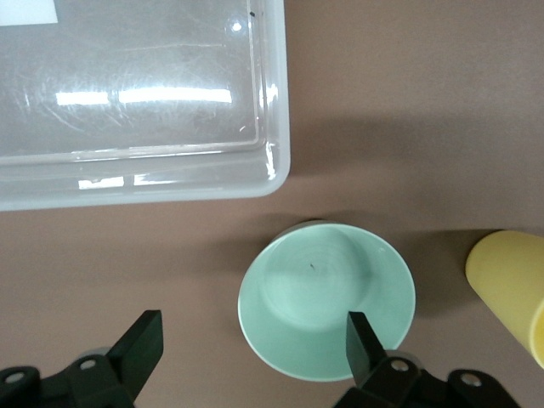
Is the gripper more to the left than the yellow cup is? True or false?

True

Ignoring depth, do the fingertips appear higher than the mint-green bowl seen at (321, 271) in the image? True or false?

False

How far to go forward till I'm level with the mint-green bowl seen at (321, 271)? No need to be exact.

Approximately 10 cm

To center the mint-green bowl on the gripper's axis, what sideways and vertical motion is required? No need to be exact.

5 cm to the right and 0 cm up

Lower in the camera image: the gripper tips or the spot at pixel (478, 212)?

The gripper tips

